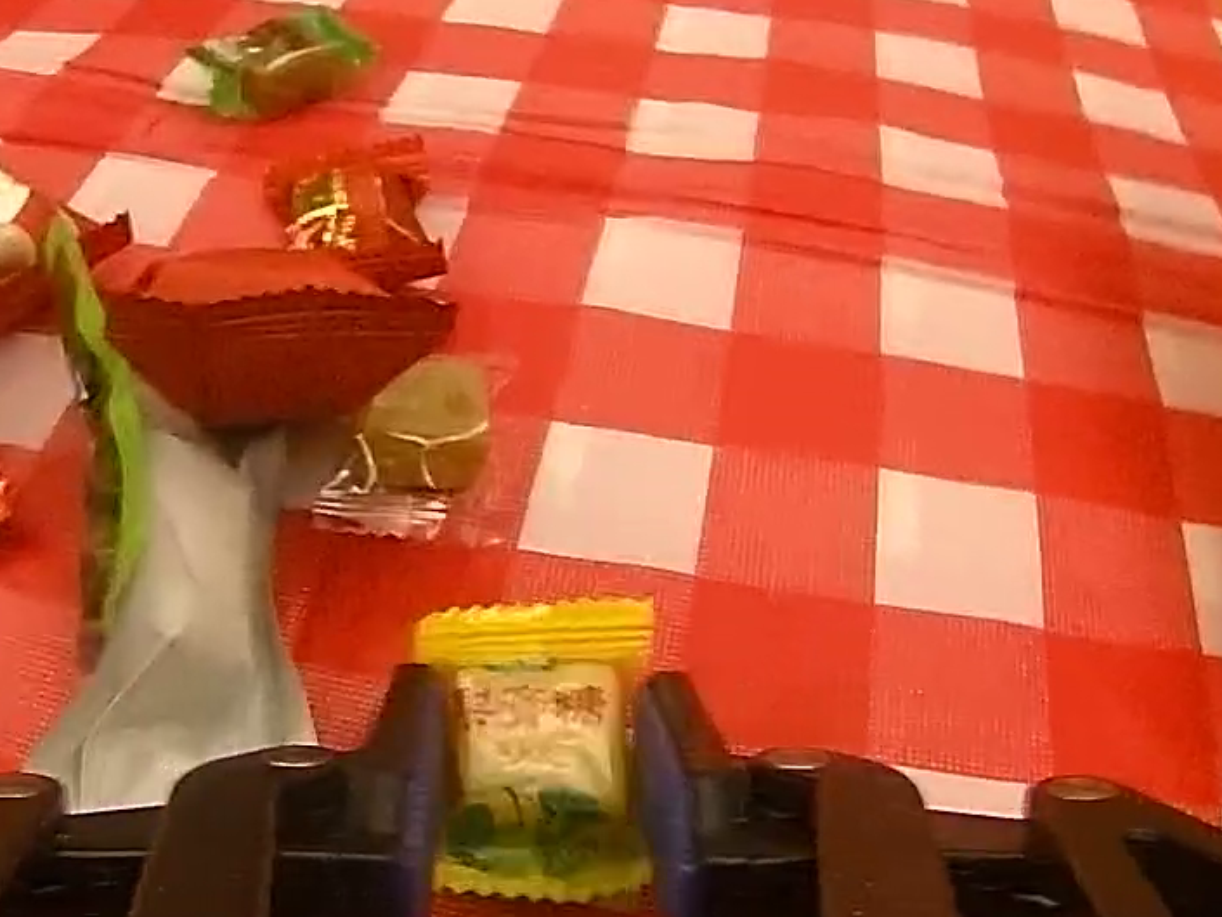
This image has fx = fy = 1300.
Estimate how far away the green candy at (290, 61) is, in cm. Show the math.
Physical size ≈ 3.7 cm
Opposite edges: (208, 90), (362, 36)
Size in pixels = sqrt((362 - 208)^2 + (90 - 36)^2) = 163 px
Depth = focal length * physical size / size in pixels = 1300 * 3.7 / 163 = 29.5 cm
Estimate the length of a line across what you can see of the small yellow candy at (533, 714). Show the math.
Physical size ≈ 3.3 cm
Opposite edges: (533, 604), (533, 900)
Size in pixels = 900 - 604 = 296 px
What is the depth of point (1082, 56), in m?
0.320
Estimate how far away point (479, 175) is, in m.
0.265
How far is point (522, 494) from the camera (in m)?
0.203
